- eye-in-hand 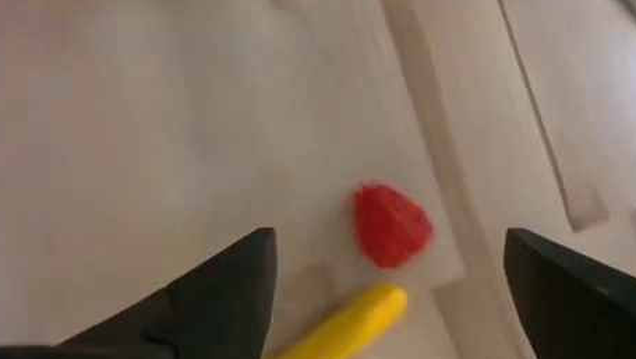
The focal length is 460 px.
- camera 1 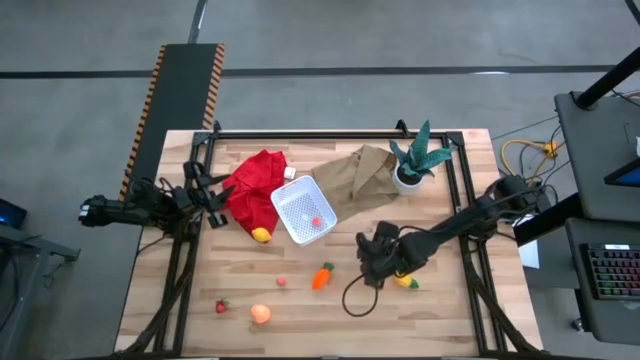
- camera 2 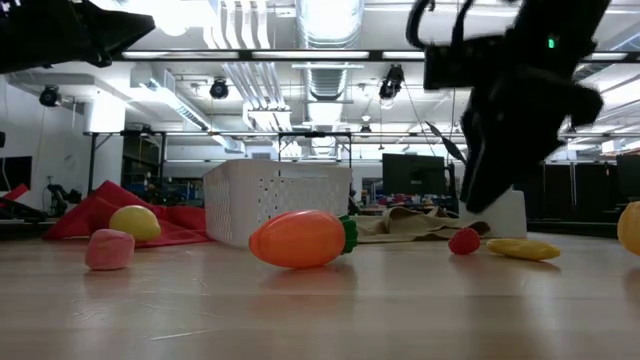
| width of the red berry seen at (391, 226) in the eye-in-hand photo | 3 cm |
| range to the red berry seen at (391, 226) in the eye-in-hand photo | 14 cm |
